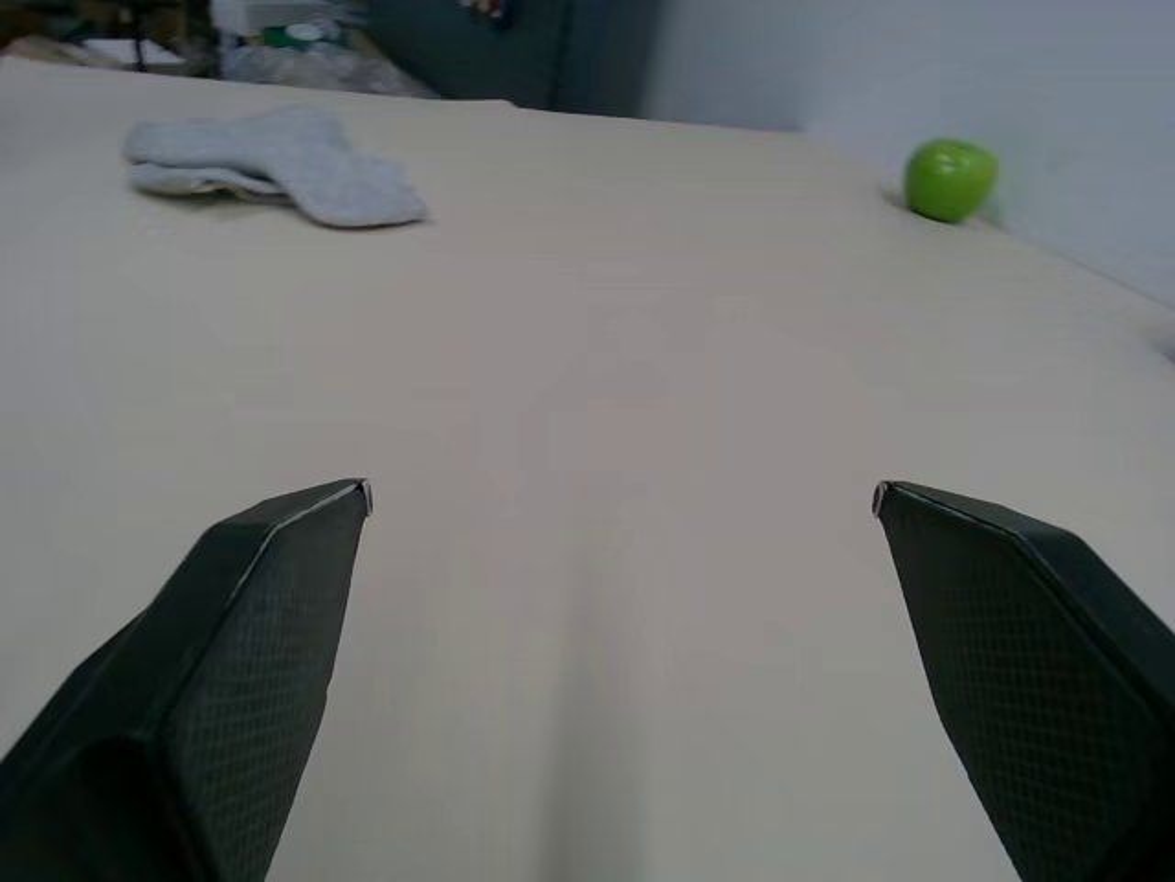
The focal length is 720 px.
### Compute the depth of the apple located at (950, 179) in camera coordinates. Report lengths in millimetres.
627 mm

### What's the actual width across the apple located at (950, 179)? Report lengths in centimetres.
7.7 cm

